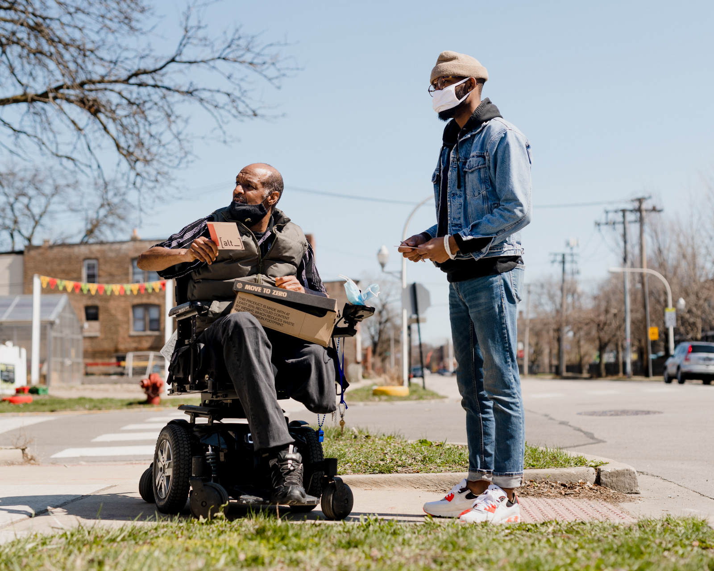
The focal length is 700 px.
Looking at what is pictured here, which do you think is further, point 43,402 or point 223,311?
point 43,402

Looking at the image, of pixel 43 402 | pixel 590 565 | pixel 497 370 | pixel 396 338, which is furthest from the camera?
pixel 396 338

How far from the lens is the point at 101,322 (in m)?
44.2

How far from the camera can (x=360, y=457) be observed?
532cm

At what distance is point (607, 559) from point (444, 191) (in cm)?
218

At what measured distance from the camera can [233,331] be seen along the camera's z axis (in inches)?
128

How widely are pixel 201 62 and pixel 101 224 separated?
131ft

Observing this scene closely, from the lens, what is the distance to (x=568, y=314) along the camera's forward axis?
72.1m

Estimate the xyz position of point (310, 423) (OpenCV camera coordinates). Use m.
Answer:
(-0.71, 2.13, 10.86)

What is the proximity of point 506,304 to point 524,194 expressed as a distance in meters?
0.55

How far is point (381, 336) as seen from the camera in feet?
234

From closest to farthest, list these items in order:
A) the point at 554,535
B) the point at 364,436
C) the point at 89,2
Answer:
the point at 554,535, the point at 364,436, the point at 89,2

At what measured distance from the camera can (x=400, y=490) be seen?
15.2 feet

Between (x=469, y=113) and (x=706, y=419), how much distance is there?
8.20 meters

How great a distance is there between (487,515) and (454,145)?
1920 mm

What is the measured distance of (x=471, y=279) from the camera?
11.7ft

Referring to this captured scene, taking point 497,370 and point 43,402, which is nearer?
point 497,370

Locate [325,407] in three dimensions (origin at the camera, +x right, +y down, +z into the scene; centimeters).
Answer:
(-15, 60, 343)

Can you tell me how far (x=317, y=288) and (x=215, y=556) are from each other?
2.14 m

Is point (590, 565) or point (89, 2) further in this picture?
point (89, 2)

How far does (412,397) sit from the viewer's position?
56.2ft

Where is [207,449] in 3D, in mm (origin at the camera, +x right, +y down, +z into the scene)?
(-732, 807, 3447)

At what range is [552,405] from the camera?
1393 centimetres
